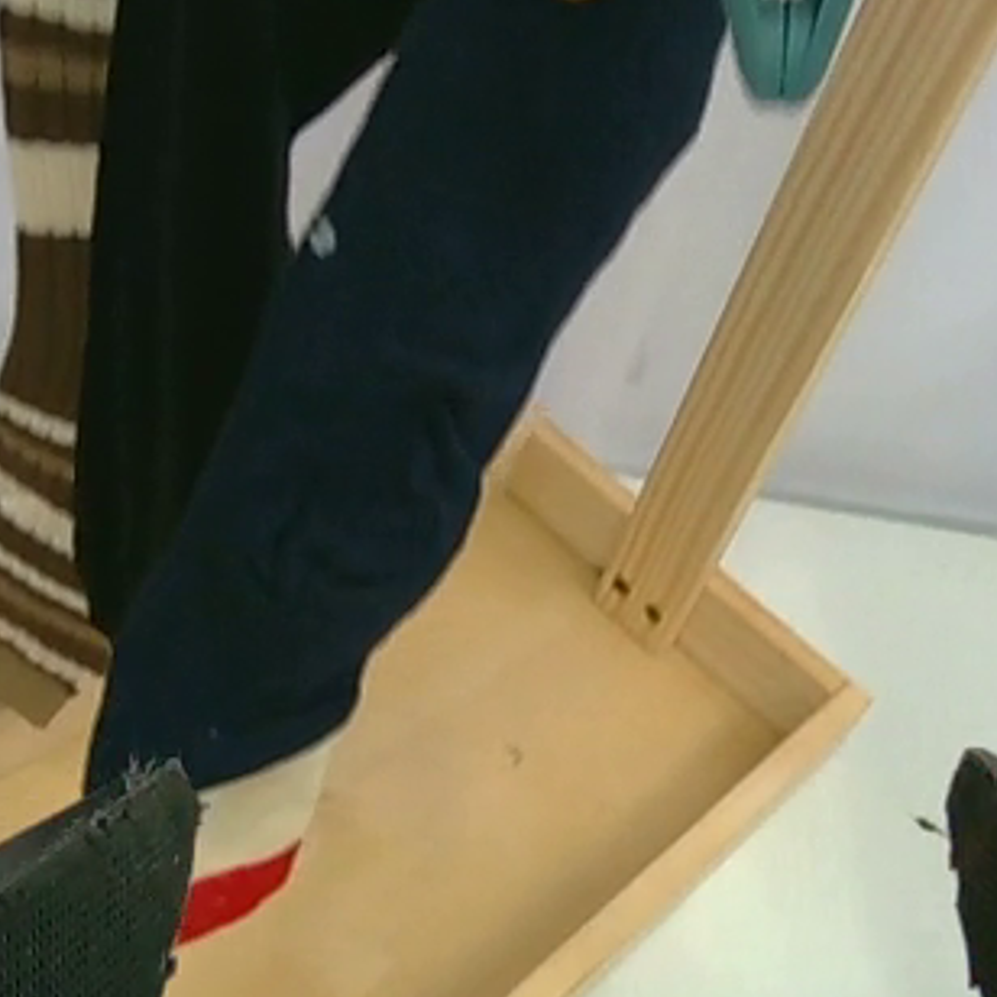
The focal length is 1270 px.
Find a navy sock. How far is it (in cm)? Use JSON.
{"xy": [532, 114], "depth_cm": 18.7}
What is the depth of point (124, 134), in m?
0.27
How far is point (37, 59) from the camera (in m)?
0.28
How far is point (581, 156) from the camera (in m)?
0.19
